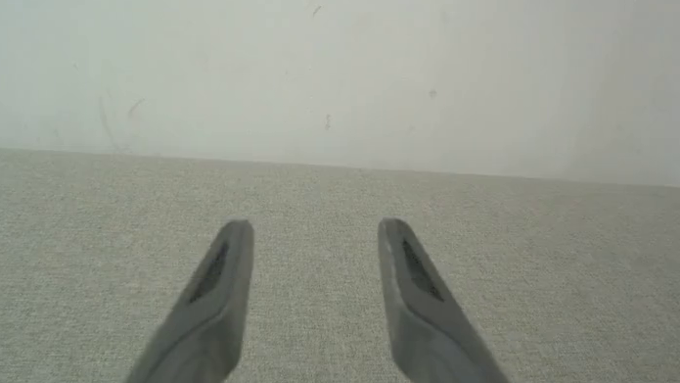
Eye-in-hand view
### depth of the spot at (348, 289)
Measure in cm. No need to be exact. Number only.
29

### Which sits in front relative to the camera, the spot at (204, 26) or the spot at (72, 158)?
spot at (72, 158)

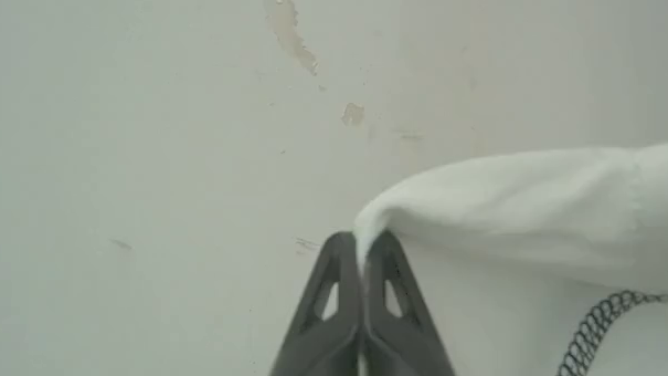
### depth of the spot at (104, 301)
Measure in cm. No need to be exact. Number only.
36

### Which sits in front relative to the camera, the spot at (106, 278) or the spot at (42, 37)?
spot at (42, 37)

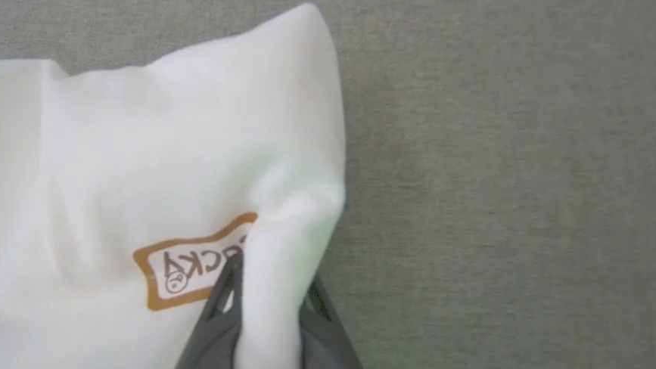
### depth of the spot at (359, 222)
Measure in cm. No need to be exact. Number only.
14

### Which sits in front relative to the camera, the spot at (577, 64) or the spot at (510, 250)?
spot at (510, 250)

